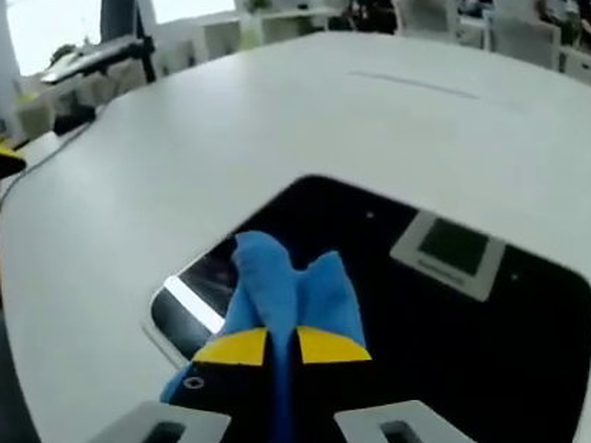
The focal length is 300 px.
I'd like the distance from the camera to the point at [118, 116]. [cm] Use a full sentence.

In camera coordinates, the point at [118, 116] has a depth of 43.6 cm.

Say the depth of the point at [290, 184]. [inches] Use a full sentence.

Looking through the camera, the point at [290, 184] is about 8.8 in away.

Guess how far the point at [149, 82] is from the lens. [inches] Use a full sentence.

Measured from the camera, the point at [149, 82] is 31.9 in away.

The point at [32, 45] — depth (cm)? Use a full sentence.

In this image, the depth of the point at [32, 45] is roughly 233.0 cm.

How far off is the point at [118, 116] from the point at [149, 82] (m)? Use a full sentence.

Between the point at [149, 82] and the point at [118, 116], the distance is 0.480 m.

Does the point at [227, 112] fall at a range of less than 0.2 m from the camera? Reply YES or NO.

NO.

